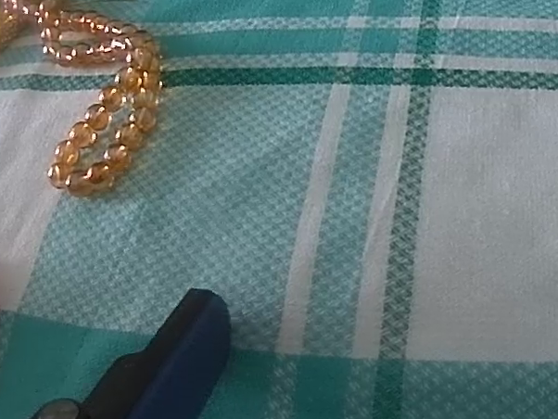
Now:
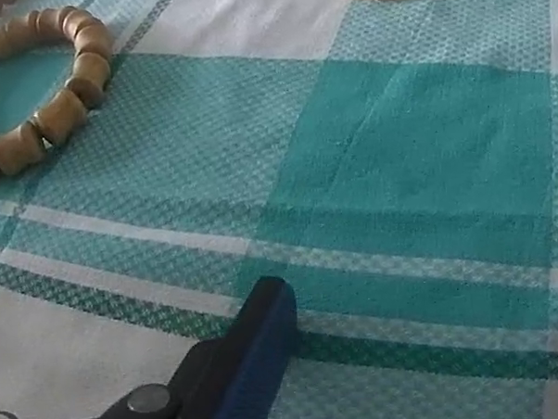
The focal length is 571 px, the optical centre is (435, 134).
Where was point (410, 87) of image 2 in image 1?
[93, 376]
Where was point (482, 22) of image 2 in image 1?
[199, 245]
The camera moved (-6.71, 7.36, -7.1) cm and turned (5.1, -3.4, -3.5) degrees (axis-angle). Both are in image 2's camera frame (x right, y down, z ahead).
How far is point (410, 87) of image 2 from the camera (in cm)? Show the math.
Same point in image 1: (93, 376)
Lens distortion: too large to triangulate
Depth by eye: about 17.4 cm
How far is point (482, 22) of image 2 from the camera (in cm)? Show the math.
Same point in image 1: (199, 245)
Lens distortion: too large to triangulate
Depth by eye: about 19.8 cm
